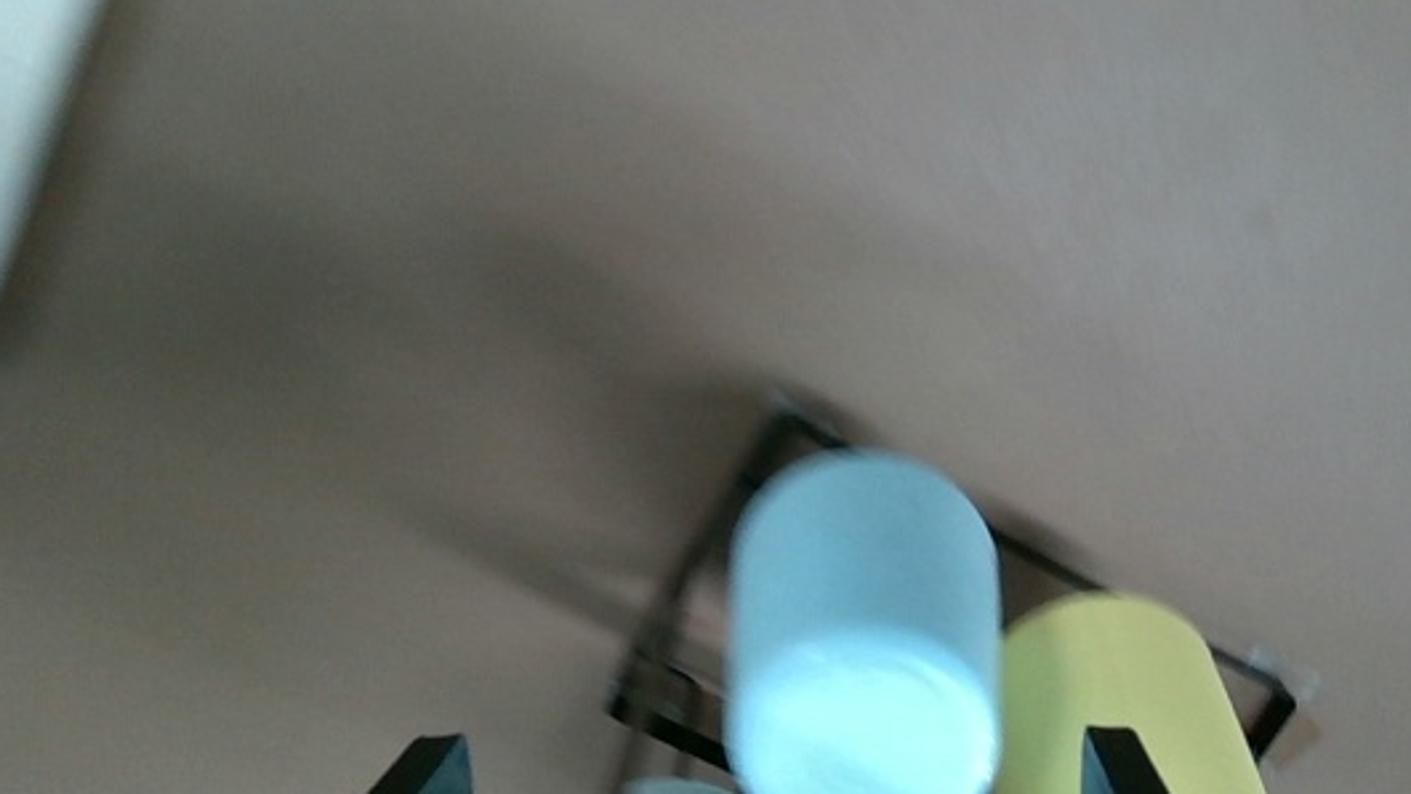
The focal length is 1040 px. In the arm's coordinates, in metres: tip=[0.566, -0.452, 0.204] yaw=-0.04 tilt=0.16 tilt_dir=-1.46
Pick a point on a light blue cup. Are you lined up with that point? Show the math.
Light blue cup: at (861, 654)
Going straight down, the gripper lands at: (797, 469)
Offset right in the image ≈ 0.015 m
Offset up in the image ≈ -0.015 m
Image right, in the arm's axes = (cos(yaw), sin(yaw)) = (cos(-0.04), sin(-0.04)) = (0.999, -0.040)
Image up, in the arm's axes = (-sin(yaw), cos(yaw)) = (0.040, 0.999)
Move = offset right * image right + offset up * image up = 0.015 * (0.999, -0.040) + (-0.015) * (0.040, 0.999) = (0.014, -0.016) m
Goal = tip + move = (0.566, -0.452) + (0.014, -0.016) = (0.580, -0.468) m
Length of the move = sqrt(0.014^2 + (-0.016)^2) = 0.021 m
Lined up (within 0.02 m)? 0.021 >= 0.02, so no
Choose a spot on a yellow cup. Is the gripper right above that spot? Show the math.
Yellow cup: at (1116, 662)
Going straight down, the gripper lands at: (797, 469)
Offset right in the image ≈ 0.086 m
Offset up in the image ≈ -0.052 m
Image right, in the arm's axes = (cos(yaw), sin(yaw)) = (cos(-0.04), sin(-0.04)) = (0.999, -0.040)
Image up, in the arm's axes = (-sin(yaw), cos(yaw)) = (0.040, 0.999)
Move = offset right * image right + offset up * image up = 0.086 * (0.999, -0.040) + (-0.052) * (0.040, 0.999) = (0.084, -0.055) m
Goal = tip + move = (0.566, -0.452) + (0.084, -0.055) = (0.650, -0.507) m
Length of the move = sqrt(0.084^2 + (-0.055)^2) = 0.100 m
Lined up (within 0.02 m)? 0.100 >= 0.02, so no
